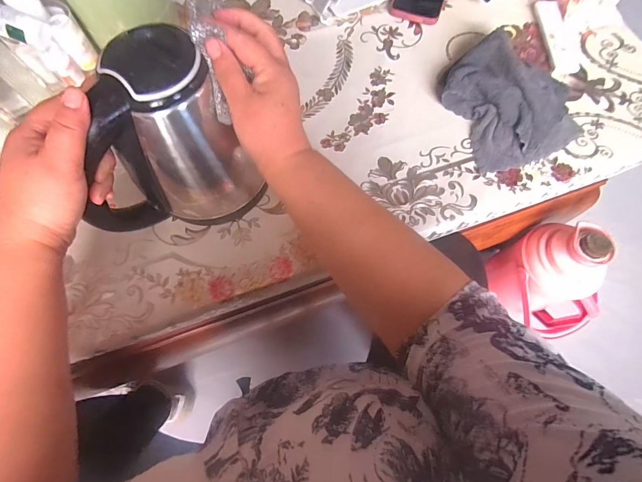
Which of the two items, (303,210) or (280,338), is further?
(280,338)

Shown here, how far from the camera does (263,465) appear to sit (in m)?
0.234

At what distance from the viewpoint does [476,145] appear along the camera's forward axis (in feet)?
1.542

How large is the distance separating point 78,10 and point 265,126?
37.9 cm

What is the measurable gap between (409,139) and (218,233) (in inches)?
11.34

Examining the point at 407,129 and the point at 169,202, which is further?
the point at 407,129

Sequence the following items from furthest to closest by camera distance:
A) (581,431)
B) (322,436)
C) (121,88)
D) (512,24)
(512,24), (121,88), (322,436), (581,431)

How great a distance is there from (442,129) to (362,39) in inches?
7.82

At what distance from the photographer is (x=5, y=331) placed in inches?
9.10

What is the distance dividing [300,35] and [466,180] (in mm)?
344

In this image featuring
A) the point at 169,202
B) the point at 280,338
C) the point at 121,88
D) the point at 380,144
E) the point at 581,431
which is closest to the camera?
the point at 581,431

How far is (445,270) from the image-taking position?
0.294 metres

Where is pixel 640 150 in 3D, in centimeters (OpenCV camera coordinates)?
(44.9, -12.6, 48.0)

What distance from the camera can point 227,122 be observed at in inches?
11.98

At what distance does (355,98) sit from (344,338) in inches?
20.68

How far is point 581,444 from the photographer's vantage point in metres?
0.161

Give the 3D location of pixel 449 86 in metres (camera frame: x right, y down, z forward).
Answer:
(0.179, -0.215, 0.476)

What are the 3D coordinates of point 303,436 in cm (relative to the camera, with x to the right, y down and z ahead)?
(-1.3, 13.7, 24.0)

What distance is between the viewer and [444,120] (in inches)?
19.30

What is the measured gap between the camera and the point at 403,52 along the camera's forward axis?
530mm

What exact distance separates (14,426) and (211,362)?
0.643 meters

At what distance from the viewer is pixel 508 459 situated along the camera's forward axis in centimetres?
17.4

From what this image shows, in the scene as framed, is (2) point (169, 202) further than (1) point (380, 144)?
No
